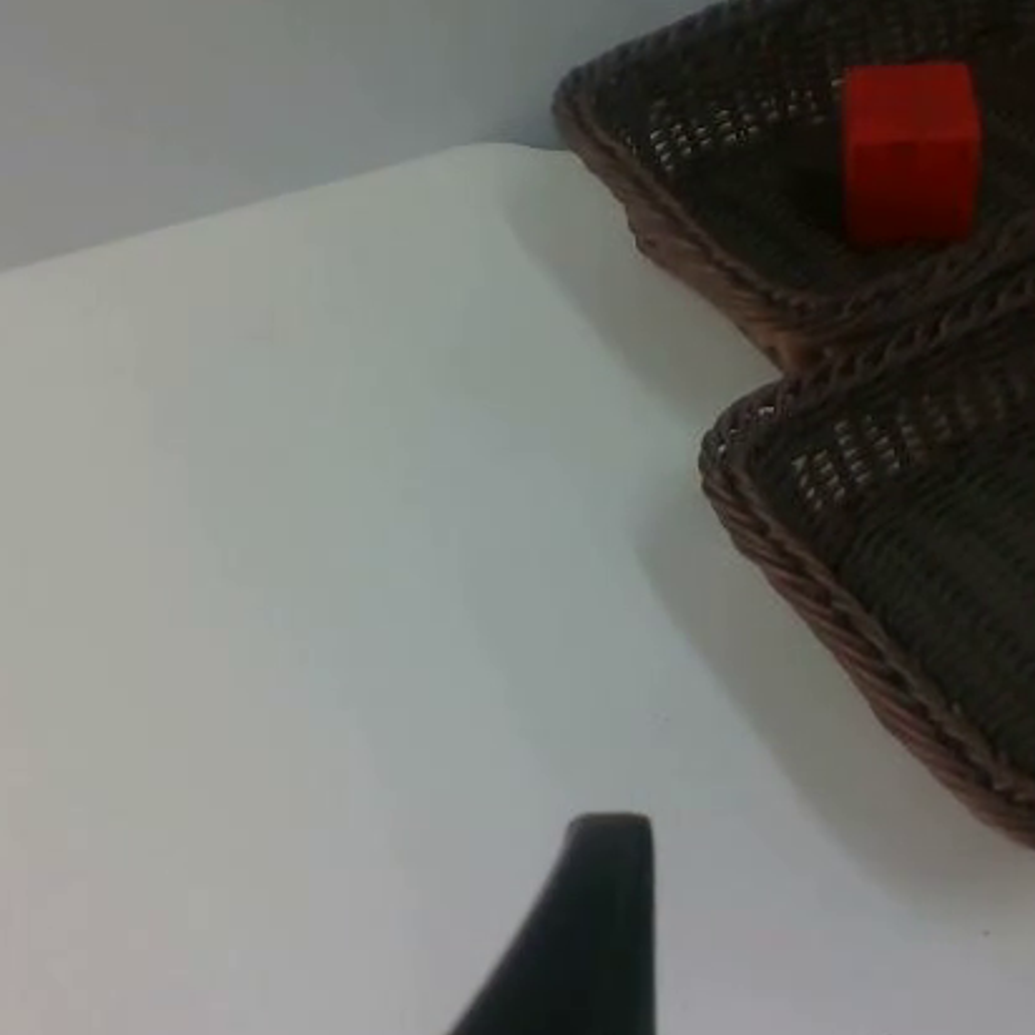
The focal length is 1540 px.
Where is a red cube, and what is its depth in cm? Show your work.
Pixel: (913, 149)
Endpoints: (911, 64), (911, 242)
Apparent span = 242 - 64 = 178 px
Real span: about 6.9 cm
Distance from the camera = focal length * real span / apparent span = 1540 * 6.9 / 178 = 59.7 cm
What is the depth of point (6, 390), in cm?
63.4
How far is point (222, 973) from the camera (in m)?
0.463
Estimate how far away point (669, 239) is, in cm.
56.1
